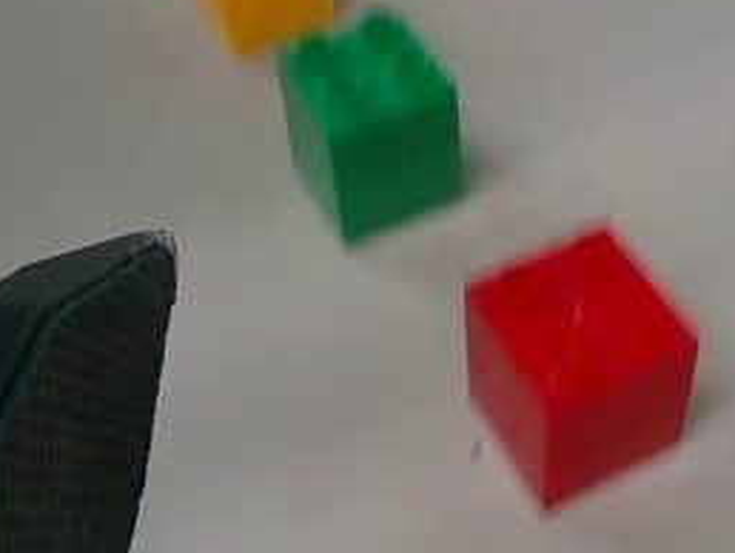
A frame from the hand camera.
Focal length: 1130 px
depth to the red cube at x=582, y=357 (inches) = 7
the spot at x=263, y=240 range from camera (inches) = 10
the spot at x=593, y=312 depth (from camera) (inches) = 8
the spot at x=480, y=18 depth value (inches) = 12
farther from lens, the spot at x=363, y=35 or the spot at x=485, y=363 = spot at x=363, y=35
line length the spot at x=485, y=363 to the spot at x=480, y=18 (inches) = 5
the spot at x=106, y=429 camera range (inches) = 3
